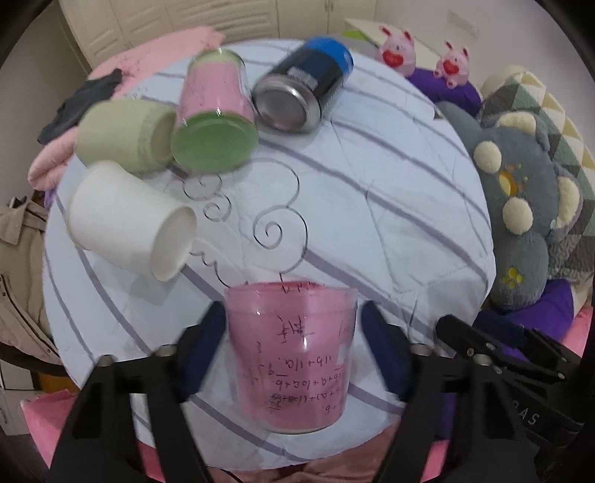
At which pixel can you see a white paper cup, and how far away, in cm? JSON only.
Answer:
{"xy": [129, 218], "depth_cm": 10.4}

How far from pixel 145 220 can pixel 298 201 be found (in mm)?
103

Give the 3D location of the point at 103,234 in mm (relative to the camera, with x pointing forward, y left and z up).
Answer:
(103, 114, 6)

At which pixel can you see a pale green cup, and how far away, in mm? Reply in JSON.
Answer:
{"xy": [125, 135], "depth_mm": 134}

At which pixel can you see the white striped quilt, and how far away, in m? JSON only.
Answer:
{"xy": [389, 208], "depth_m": 0.158}

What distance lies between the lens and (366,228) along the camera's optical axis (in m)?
0.153

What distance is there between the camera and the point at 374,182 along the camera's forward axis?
166 mm

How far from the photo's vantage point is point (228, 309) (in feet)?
0.296

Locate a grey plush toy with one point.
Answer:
(520, 200)

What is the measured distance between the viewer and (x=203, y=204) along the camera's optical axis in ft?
0.543

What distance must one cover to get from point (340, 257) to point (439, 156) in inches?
5.82

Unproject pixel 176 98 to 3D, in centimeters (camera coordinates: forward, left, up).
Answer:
(22.0, 14.8, 18.5)

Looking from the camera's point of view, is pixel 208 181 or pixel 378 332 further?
pixel 208 181

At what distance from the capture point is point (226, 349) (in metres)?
0.130

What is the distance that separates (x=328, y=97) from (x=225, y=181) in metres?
0.112

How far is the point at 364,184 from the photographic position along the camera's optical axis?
166 millimetres

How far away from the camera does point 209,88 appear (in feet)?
0.427

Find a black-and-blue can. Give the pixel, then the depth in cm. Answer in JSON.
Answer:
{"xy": [304, 85], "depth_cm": 13.8}

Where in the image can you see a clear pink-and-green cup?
[215,115]

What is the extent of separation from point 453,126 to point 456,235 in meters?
0.547

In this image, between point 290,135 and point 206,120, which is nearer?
point 206,120

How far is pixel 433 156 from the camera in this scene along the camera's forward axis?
0.577ft
